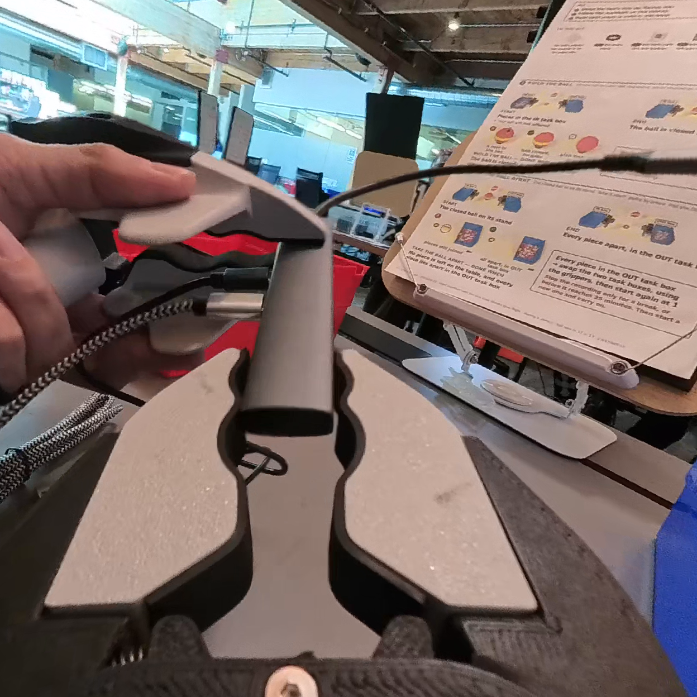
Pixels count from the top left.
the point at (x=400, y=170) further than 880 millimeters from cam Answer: Yes
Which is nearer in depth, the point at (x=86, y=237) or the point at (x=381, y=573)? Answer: It's the point at (x=381, y=573).
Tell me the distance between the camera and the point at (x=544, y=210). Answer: Its depth is about 494 millimeters.
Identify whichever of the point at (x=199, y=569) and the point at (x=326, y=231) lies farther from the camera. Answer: The point at (x=326, y=231) lies farther out.
